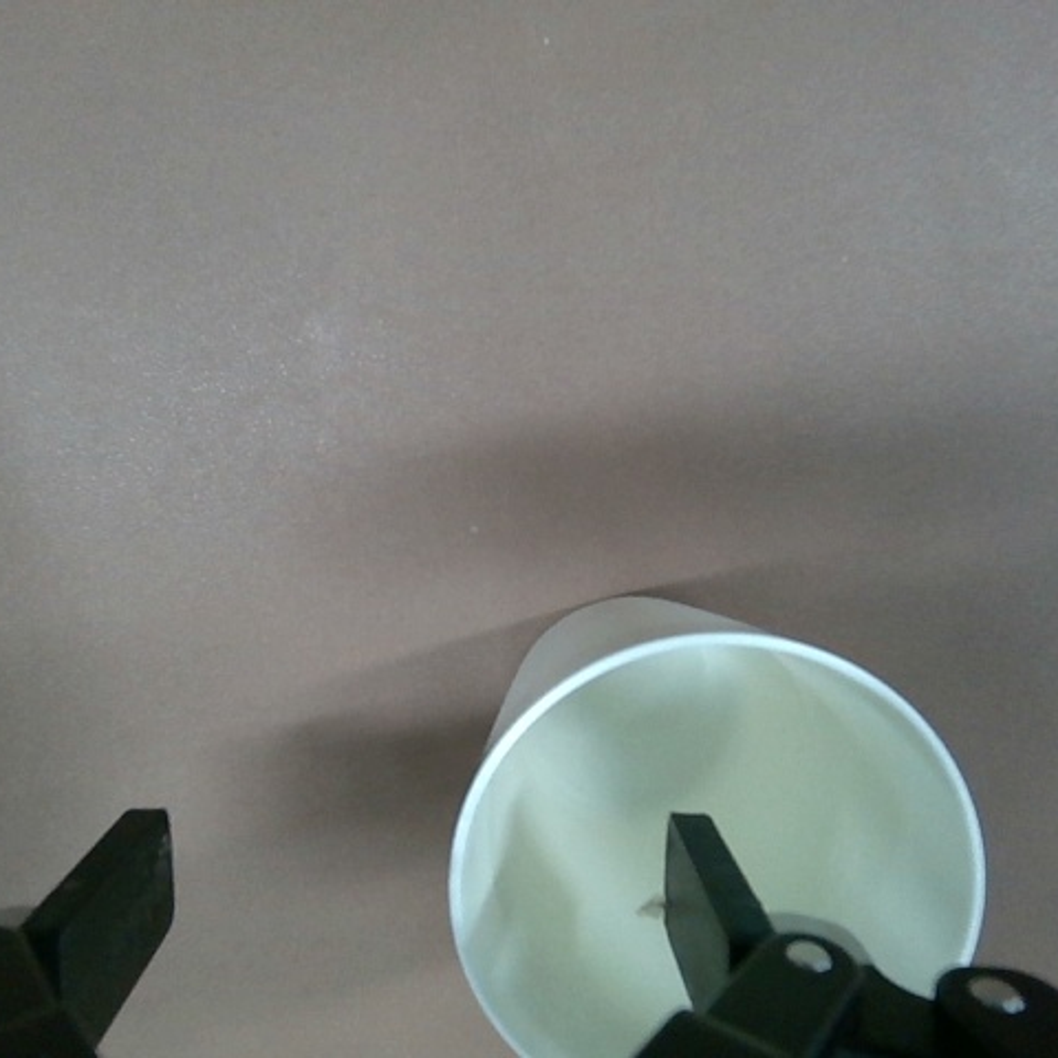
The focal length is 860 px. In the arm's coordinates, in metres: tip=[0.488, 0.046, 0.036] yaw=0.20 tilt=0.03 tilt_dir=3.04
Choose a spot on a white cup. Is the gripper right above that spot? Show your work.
White cup: pixel (649, 710)
Going straight down, the gripper lands at: (436, 778)
Error right in the image ~ 0.051 m
Error up in the image ~ 0.017 m
Image right, in the arm's axes = (cos(yaw), sin(yaw)) = (cos(0.20), sin(0.20)) = (0.980, 0.199)
Image up, in the arm's axes = (-sin(yaw), cos(yaw)) = (-0.199, 0.980)
Move = error right * image right + error up * image up = 0.051 * (0.980, 0.199) + 0.017 * (-0.199, 0.980) = (0.047, 0.027) m
Target = tip + move = (0.488, 0.046) + (0.047, 0.027) = (0.535, 0.073) m
Distance to move = sqrt(0.047**2 + 0.027**2) = 0.054 m
Lined up (within 0.02 m)? 0.054 >= 0.02, so no
